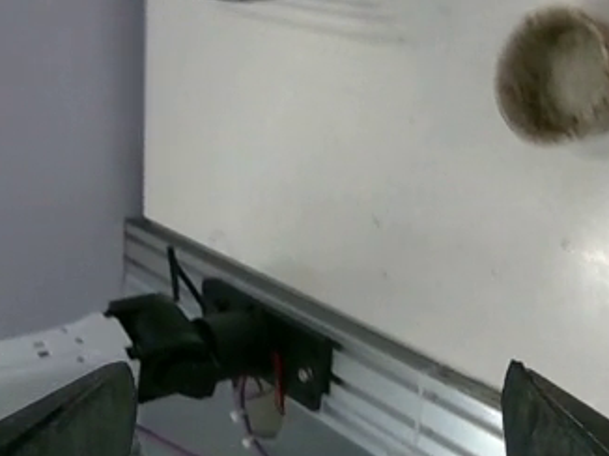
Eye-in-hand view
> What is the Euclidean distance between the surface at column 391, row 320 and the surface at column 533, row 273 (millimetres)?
140 mm.
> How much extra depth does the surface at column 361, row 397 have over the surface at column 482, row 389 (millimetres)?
97 mm.
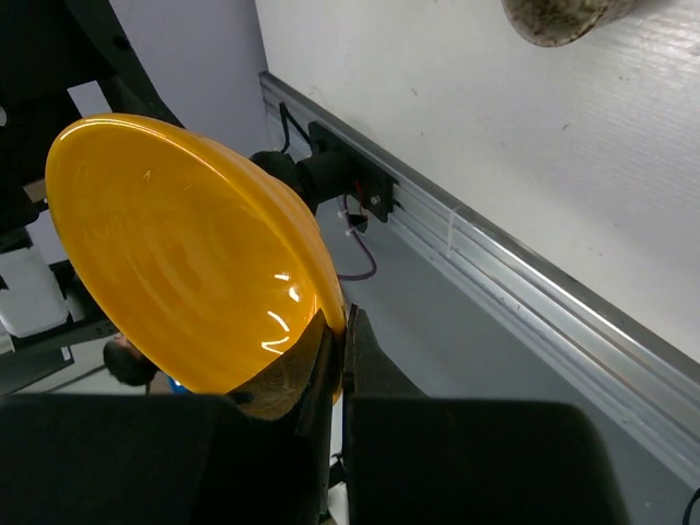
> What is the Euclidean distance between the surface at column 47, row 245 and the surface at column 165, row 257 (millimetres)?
684 mm.
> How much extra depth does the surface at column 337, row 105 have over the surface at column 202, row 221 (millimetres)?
377 mm.
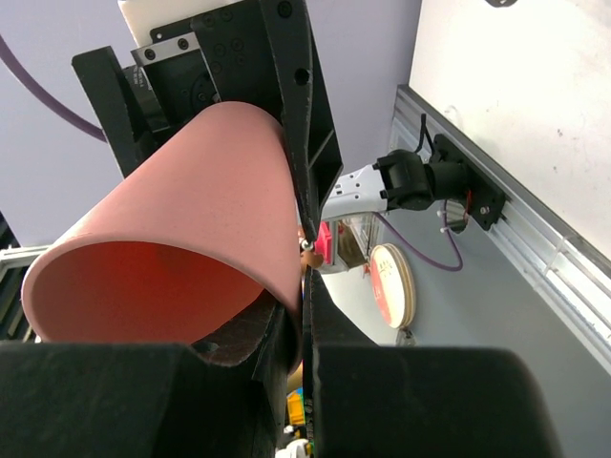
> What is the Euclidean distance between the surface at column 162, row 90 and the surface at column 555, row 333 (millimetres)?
510 mm.
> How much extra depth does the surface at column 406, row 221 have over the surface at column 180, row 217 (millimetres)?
758 mm.
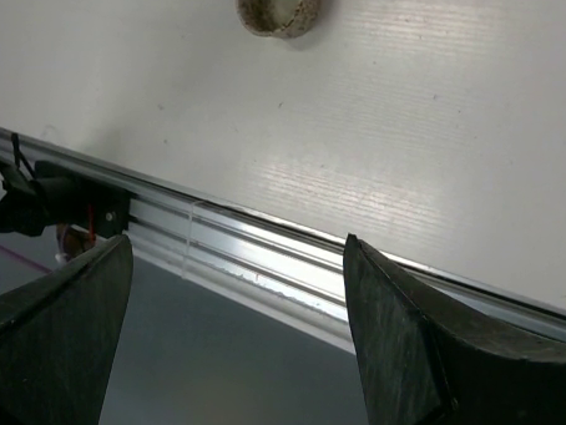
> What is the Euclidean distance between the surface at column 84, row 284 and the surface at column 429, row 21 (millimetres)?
367 mm.
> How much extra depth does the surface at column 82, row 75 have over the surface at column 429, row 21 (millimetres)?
235 mm.
